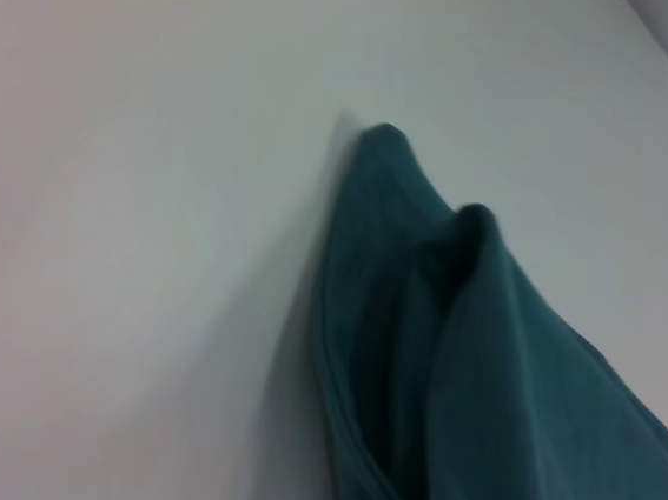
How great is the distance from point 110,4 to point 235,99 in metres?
0.052

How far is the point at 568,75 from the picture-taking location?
0.577m

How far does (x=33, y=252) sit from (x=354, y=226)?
0.131 meters

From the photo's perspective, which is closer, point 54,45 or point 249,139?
point 54,45

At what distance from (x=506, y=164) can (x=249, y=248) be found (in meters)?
0.228

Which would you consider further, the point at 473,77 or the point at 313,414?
the point at 473,77

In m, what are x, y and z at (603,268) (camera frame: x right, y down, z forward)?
(0.168, 0.012, 0.455)

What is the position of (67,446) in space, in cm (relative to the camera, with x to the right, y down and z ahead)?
(-6.1, 4.5, 16.4)

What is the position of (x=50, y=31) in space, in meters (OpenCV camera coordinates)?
(-0.083, -0.064, 0.208)

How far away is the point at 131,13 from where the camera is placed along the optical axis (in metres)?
0.237

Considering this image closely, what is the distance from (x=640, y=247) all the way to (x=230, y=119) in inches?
14.74

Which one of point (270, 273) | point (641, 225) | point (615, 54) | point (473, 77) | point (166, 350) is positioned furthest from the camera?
point (615, 54)

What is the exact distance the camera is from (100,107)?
0.210 meters

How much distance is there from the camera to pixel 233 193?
23.8cm

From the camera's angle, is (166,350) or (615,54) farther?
(615,54)

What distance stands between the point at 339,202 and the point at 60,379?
0.137 m

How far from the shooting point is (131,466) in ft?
0.567

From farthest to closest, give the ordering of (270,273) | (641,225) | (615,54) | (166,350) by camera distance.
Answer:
(615,54)
(641,225)
(270,273)
(166,350)

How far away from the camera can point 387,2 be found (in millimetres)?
388

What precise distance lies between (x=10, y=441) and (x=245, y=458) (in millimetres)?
65

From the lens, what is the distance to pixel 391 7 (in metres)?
0.391

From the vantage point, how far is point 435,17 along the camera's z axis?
43.1 cm

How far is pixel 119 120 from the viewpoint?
214 mm
